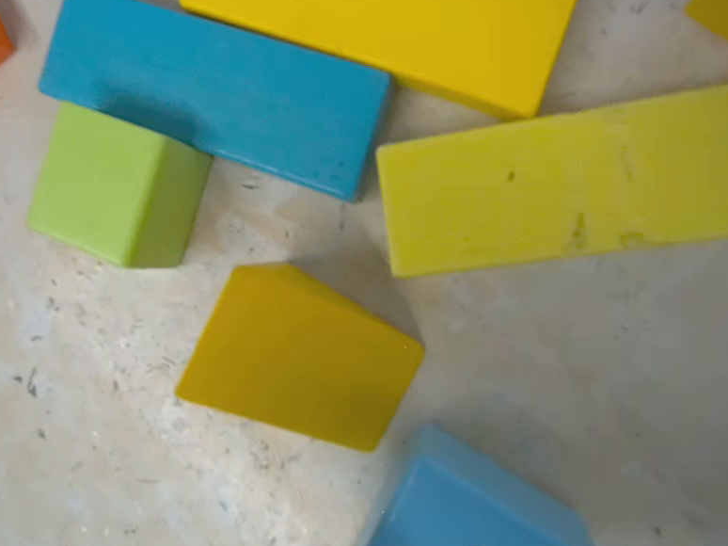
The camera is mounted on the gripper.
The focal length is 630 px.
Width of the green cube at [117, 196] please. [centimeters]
3.8 cm
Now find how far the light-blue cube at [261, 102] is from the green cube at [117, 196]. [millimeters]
40 mm
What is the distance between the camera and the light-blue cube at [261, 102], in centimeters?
15.2 cm
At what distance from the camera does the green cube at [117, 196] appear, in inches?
5.6 in
